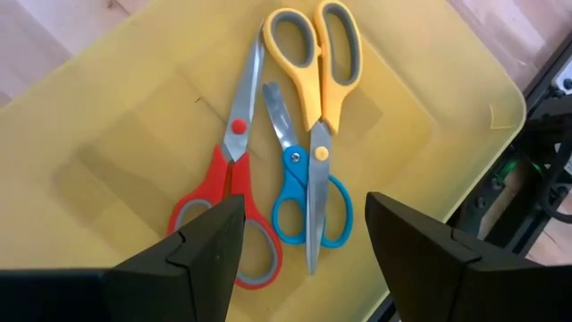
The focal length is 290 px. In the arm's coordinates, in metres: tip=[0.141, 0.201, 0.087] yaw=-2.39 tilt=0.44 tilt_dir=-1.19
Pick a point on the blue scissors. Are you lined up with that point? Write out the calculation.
Blue scissors: at (299, 192)
Spot straight below the gripper: (275, 191)
Offset right in the image: about 0.016 m
Offset up in the image: about 0.000 m
Image right, in the arm's axes = (cos(yaw), sin(yaw)) = (cos(-2.39), sin(-2.39)) = (-0.731, -0.683)
Image up, in the arm's axes = (-sin(yaw), cos(yaw)) = (0.683, -0.731)
Move = offset right * image right + offset up * image up = 0.016 * (-0.731, -0.683) + 0.000 * (0.683, -0.731) = (-0.012, -0.011) m
New position = tip + move = (0.141, 0.201) + (-0.012, -0.011) = (0.129, 0.190) m
Distance to move = sqrt((-0.012)^2 + (-0.011)^2) = 0.016 m
Lined up (within 0.02 m)? 0.016 < 0.02, so yes
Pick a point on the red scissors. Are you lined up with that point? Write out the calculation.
Red scissors: at (242, 183)
Spot straight below the gripper: (275, 191)
Offset right in the image: about -0.024 m
Offset up in the image: about 0.006 m
Image right, in the arm's axes = (cos(yaw), sin(yaw)) = (cos(-2.39), sin(-2.39)) = (-0.731, -0.683)
Image up, in the arm's axes = (-sin(yaw), cos(yaw)) = (0.683, -0.731)
Move = offset right * image right + offset up * image up = -0.024 * (-0.731, -0.683) + 0.006 * (0.683, -0.731) = (0.022, 0.012) m
New position = tip + move = (0.141, 0.201) + (0.022, 0.012) = (0.163, 0.213) m
Distance to move = sqrt(0.022^2 + 0.012^2) = 0.025 m
Lined up (within 0.02 m)? 0.025 >= 0.02, so no
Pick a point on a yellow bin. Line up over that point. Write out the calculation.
Yellow bin: at (116, 107)
Spot straight below the gripper: (275, 191)
Offset right in the image: about -0.105 m
Offset up in the image: about 0.054 m
Image right, in the arm's axes = (cos(yaw), sin(yaw)) = (cos(-2.39), sin(-2.39)) = (-0.731, -0.683)
Image up, in the arm's axes = (-sin(yaw), cos(yaw)) = (0.683, -0.731)
Move = offset right * image right + offset up * image up = -0.105 * (-0.731, -0.683) + 0.054 * (0.683, -0.731) = (0.114, 0.032) m
New position = tip + move = (0.141, 0.201) + (0.114, 0.032) = (0.255, 0.233) m
Distance to move = sqrt(0.114^2 + 0.032^2) = 0.118 m
Lined up already (within 0.02 m)? 0.118 >= 0.02, so no
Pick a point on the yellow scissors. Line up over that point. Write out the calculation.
Yellow scissors: at (317, 63)
Spot straight below the gripper: (275, 191)
Offset right in the image: about 0.031 m
Offset up in the image: about 0.095 m
Image right, in the arm's axes = (cos(yaw), sin(yaw)) = (cos(-2.39), sin(-2.39)) = (-0.731, -0.683)
Image up, in the arm's axes = (-sin(yaw), cos(yaw)) = (0.683, -0.731)
Move = offset right * image right + offset up * image up = 0.031 * (-0.731, -0.683) + 0.095 * (0.683, -0.731) = (0.042, -0.091) m
New position = tip + move = (0.141, 0.201) + (0.042, -0.091) = (0.183, 0.110) m
Distance to move = sqrt(0.042^2 + (-0.091)^2) = 0.100 m
Lined up already (within 0.02 m)? 0.100 >= 0.02, so no
